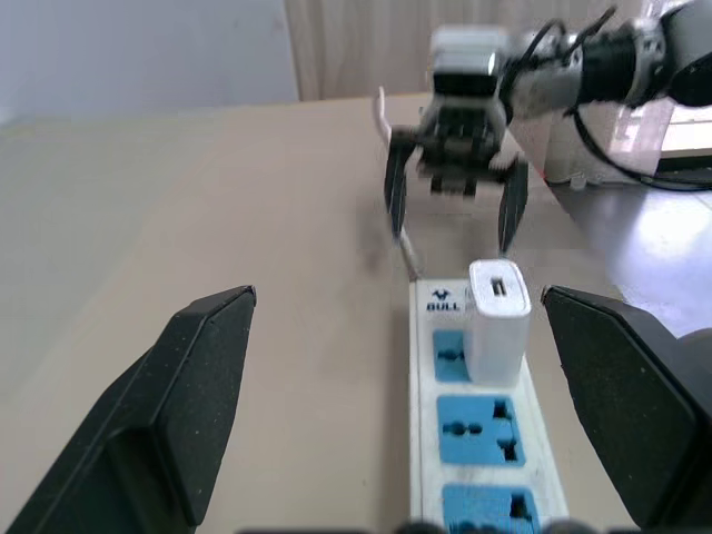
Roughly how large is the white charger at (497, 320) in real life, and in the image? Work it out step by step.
Physical span ≈ 6.1 cm
Opposite edges: (493, 384), (501, 259)
Span in pixels = √((501 - 493)² + (384 - 259)²) = 125 px
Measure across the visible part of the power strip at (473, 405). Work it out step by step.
Physical span ≈ 5.9 cm
Opposite edges: (410, 406), (538, 405)
Span in pixels = √((538 - 410)² + (406 - 405)²) = 128 px
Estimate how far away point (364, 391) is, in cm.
25.6
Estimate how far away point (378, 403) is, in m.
0.25
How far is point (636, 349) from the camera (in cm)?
7.0
